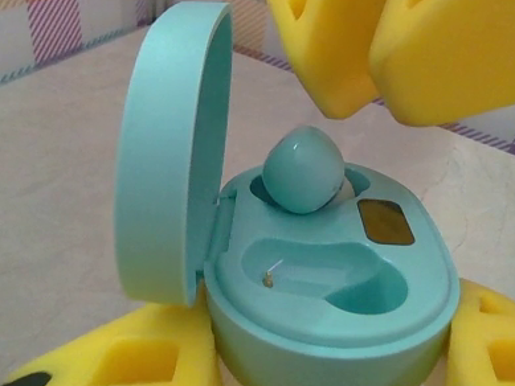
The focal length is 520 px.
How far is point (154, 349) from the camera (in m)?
0.075
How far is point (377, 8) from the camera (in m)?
0.096
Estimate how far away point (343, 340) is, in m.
0.071
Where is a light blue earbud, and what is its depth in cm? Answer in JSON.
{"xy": [303, 172], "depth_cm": 9.4}
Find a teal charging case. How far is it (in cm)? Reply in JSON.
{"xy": [343, 323], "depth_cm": 7.3}
